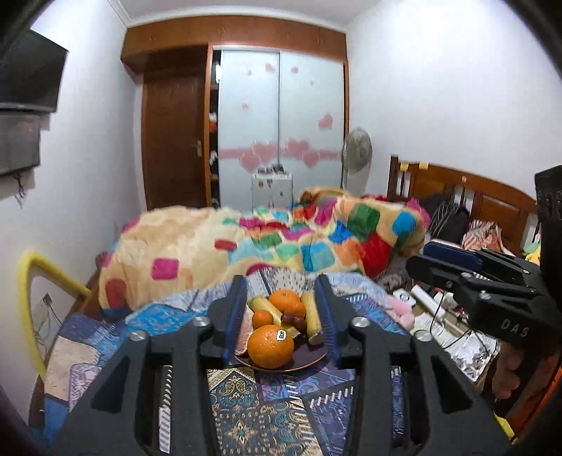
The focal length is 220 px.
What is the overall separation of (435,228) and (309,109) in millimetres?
1725

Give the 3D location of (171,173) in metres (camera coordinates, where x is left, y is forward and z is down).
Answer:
(1.382, 2.394, -0.658)

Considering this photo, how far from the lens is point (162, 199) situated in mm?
2463

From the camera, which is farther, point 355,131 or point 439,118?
point 355,131

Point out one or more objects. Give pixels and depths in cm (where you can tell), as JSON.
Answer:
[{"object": "colourful quilt", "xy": [267, 246], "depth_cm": 79.2}, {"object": "wooden headboard", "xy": [497, 208]}, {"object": "Dole sticker", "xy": [281, 335], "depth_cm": 26.9}, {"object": "yellow padded rail", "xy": [24, 298]}, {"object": "dark round plate", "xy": [309, 361], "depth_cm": 27.3}]

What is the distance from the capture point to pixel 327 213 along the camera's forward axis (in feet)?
3.349

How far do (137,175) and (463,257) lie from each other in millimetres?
3008

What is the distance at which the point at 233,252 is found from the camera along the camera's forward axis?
717 millimetres

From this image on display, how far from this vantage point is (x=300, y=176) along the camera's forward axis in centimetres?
224.9

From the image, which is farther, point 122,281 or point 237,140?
point 237,140

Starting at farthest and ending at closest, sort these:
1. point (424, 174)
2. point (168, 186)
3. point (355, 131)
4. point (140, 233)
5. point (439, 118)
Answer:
point (168, 186), point (355, 131), point (424, 174), point (439, 118), point (140, 233)

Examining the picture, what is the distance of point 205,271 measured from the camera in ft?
2.003

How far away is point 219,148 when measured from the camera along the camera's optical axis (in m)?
1.976

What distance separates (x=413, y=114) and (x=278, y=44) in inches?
60.25

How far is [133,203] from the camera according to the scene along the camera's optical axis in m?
2.170

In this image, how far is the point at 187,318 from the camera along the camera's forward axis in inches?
14.66

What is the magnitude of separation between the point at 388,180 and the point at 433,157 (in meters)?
0.550

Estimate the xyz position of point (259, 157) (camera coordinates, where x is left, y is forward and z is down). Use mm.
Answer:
(226, 2094, -693)
